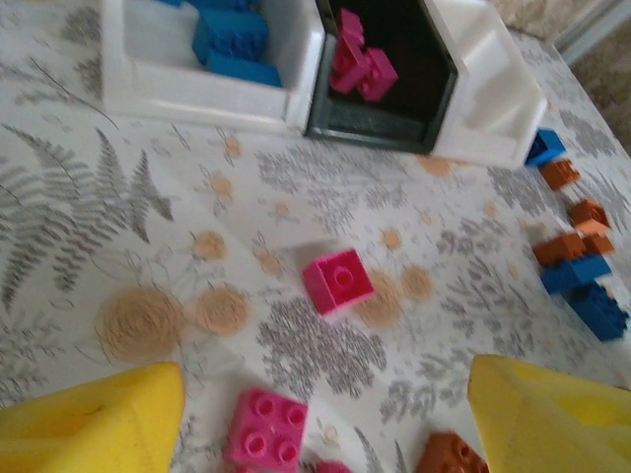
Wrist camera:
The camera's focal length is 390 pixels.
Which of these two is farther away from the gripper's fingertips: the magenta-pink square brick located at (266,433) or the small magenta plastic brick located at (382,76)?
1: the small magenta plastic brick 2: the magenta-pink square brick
1: the small magenta plastic brick
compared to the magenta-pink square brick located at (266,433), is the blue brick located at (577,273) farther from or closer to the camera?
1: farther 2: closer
1: farther
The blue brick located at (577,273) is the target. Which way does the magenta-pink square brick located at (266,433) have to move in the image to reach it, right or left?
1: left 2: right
2: right
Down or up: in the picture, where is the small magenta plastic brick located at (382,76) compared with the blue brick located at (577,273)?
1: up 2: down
1: up
